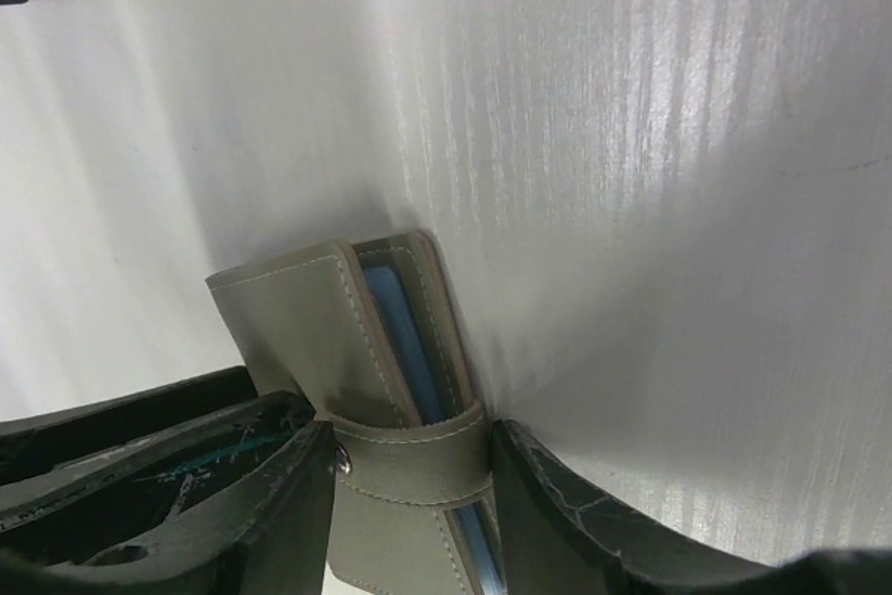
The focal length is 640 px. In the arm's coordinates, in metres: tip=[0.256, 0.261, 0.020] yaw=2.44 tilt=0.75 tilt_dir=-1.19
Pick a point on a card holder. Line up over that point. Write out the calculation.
Card holder: at (345, 342)
Spot straight below the gripper: (412, 431)
Offset right in the picture ≈ -0.017 m
Offset up in the picture ≈ 0.020 m
Picture right, in the arm's axes = (cos(yaw), sin(yaw)) = (cos(2.44), sin(2.44)) = (-0.764, 0.645)
Picture up, in the arm's axes = (-sin(yaw), cos(yaw)) = (-0.645, -0.764)
Move = offset right · picture right + offset up · picture up = -0.017 · (-0.764, 0.645) + 0.020 · (-0.645, -0.764) = (0.000, -0.026) m
Target = tip + move = (0.256, 0.261) + (0.000, -0.026) = (0.256, 0.235) m
Length of the move = √(0.000² + (-0.026)²) = 0.026 m
Already lined up (within 0.02 m)? 0.026 ≥ 0.02, so no
